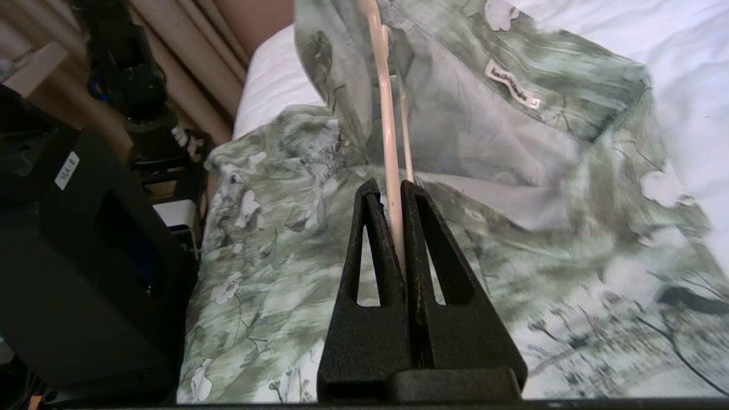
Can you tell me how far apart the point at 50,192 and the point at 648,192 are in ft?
1.43

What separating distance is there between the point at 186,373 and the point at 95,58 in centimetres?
48.2

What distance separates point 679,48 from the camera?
0.35 meters

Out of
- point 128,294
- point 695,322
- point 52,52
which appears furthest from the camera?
point 52,52

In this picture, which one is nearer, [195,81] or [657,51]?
[657,51]

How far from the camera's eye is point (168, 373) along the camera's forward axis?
0.39 m

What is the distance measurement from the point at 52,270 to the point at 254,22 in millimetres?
1360

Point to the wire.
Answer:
(388,125)

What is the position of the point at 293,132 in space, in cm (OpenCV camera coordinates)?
(-10.0, -10.1, 49.3)

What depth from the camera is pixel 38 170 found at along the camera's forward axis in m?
0.28

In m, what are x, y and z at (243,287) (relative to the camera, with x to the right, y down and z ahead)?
(-0.132, 0.086, 0.392)

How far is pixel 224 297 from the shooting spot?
15.51 inches

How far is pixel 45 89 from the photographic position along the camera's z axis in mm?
1215

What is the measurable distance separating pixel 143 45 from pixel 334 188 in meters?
0.42

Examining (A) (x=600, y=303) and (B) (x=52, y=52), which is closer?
(A) (x=600, y=303)

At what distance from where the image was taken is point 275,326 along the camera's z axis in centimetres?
34.0

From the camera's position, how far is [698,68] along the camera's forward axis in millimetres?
333

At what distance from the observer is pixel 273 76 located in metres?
0.72
